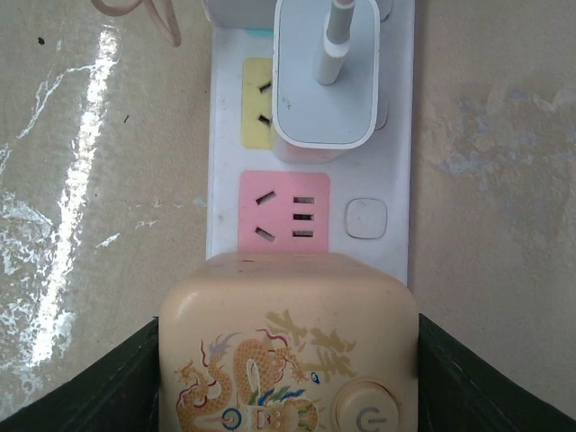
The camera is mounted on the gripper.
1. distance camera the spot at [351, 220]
around 0.156 m
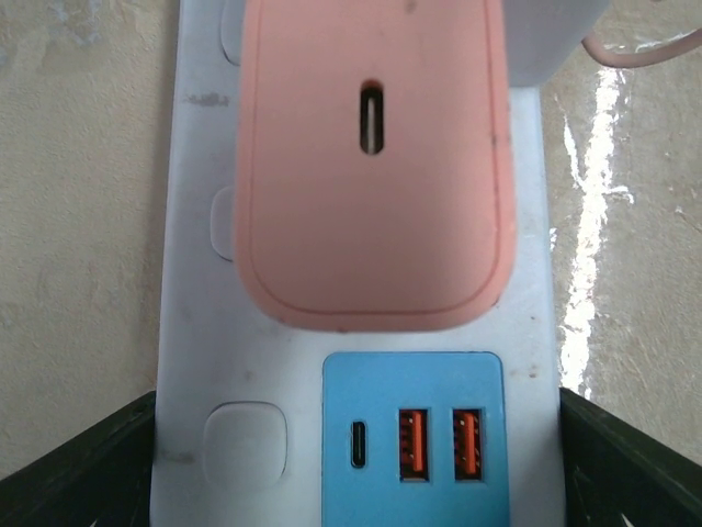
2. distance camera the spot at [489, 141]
around 0.057 m
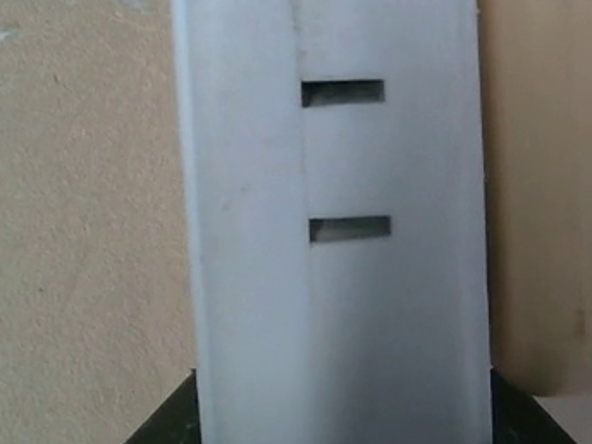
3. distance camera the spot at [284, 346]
around 0.068 m
